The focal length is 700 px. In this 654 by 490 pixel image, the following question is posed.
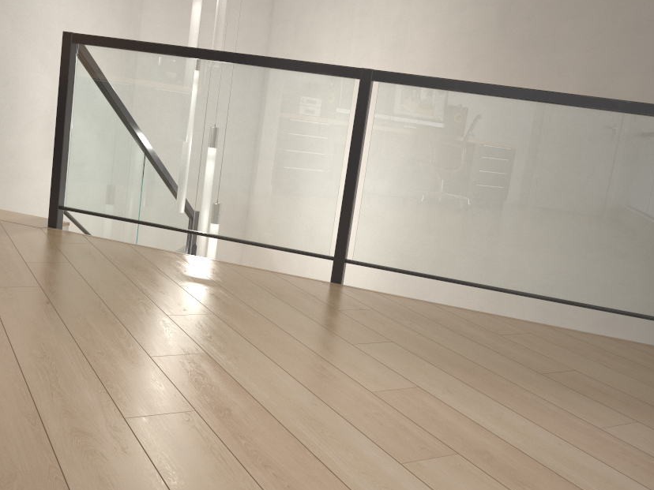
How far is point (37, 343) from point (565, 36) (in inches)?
119

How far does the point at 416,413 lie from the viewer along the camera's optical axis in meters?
1.94

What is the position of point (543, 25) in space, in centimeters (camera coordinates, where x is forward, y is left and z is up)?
(383, -118, 120)

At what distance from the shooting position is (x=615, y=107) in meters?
2.93

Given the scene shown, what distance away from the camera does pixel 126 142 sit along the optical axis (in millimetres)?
3486

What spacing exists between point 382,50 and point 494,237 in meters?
2.39

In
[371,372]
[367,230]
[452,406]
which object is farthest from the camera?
[367,230]

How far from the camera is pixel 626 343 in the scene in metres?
2.99

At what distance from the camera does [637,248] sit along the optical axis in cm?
301

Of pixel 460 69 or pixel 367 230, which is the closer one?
pixel 367 230

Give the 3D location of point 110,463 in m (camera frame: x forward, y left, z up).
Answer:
(1.45, 0.45, -0.45)

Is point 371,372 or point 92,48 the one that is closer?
point 371,372

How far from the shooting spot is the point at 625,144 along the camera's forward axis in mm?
2958

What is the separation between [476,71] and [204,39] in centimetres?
296

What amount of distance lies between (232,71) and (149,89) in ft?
1.45

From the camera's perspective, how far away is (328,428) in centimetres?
176

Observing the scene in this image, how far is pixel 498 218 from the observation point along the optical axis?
10.2ft

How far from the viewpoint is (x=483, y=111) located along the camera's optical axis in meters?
3.07

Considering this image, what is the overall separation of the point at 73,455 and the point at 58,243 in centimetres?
204

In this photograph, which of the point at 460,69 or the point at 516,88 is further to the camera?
the point at 460,69

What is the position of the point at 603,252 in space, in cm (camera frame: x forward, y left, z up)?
(304, -119, -3)

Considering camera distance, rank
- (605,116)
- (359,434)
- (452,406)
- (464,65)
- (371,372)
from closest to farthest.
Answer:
(359,434)
(452,406)
(371,372)
(605,116)
(464,65)

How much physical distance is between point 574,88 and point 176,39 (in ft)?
12.3
